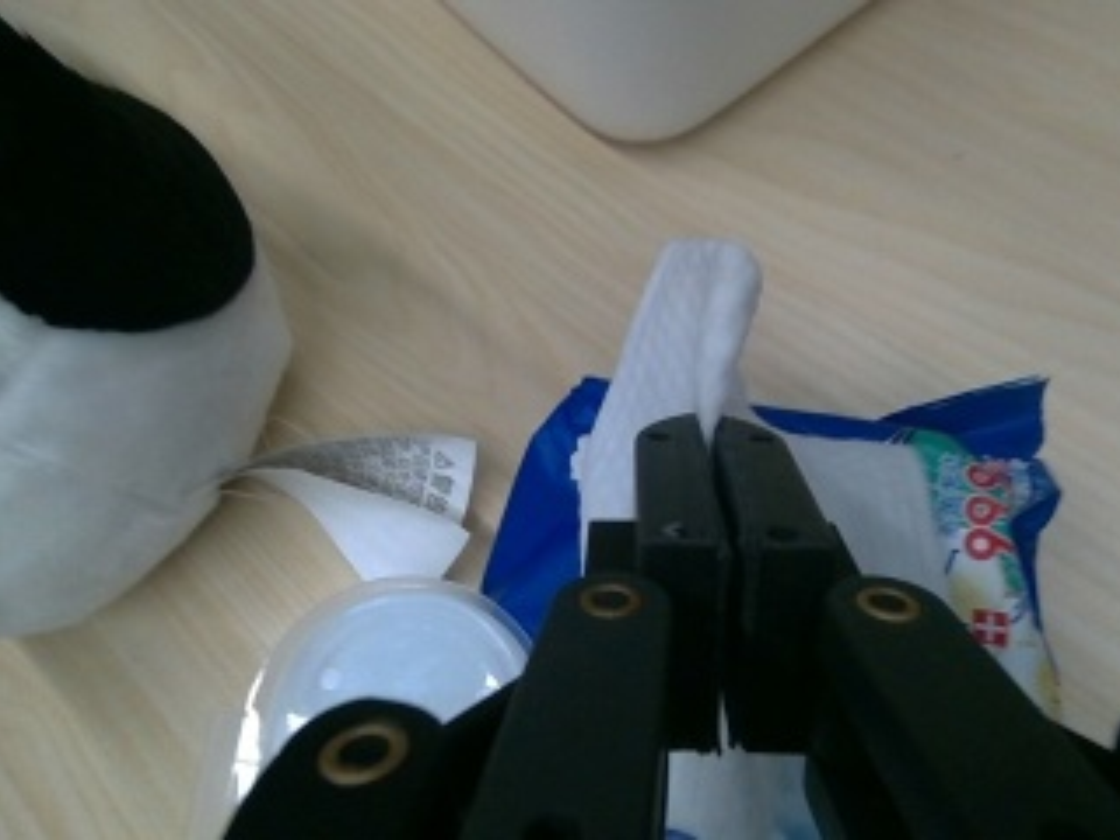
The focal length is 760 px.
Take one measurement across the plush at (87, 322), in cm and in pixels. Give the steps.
True size ≈ 12.9 cm
Edge pixels: (87, 78), (87, 614)
Size in the image = 614 - 78 = 536 px
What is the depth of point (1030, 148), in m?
0.24
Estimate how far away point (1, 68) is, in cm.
13.8
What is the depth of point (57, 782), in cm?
20.6
